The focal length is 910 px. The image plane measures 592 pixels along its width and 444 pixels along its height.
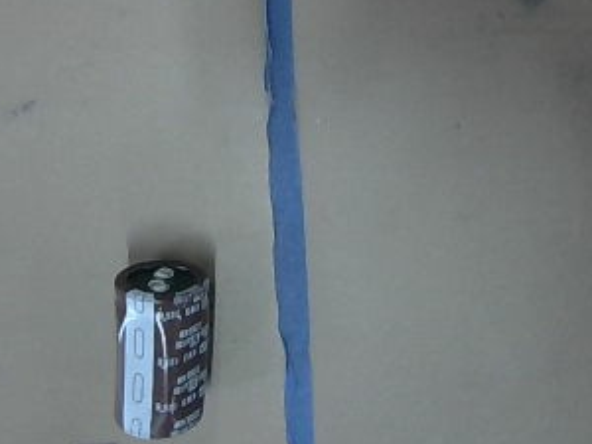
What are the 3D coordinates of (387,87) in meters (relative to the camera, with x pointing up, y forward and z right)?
(0.043, 0.286, 0.029)

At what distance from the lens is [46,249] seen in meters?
0.318

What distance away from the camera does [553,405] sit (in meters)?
0.321

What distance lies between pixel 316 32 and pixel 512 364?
0.432 ft

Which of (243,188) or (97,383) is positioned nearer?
(243,188)

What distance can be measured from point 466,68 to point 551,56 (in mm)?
26

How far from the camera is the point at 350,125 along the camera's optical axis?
29.2 cm

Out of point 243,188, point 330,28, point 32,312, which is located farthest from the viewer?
point 32,312

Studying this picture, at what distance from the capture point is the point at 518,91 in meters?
0.283

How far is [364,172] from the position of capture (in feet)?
0.975

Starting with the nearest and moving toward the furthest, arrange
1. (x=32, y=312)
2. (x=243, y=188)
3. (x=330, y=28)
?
1. (x=330, y=28)
2. (x=243, y=188)
3. (x=32, y=312)

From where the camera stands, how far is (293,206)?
0.996 ft

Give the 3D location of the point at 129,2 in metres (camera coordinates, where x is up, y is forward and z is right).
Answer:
(0.069, 0.284, -0.053)

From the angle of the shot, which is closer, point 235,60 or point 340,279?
point 235,60

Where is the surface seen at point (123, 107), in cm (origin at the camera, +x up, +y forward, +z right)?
(3.7, 29.7, -5.6)

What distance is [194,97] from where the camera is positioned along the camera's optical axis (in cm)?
29.4

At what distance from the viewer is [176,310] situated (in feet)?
0.955

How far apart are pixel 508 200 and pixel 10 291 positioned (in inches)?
6.83

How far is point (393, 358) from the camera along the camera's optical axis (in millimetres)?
320

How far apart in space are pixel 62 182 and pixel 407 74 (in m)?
0.121

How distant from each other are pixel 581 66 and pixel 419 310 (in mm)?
98

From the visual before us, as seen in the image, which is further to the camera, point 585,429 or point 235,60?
point 585,429

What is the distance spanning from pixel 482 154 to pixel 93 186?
129 mm
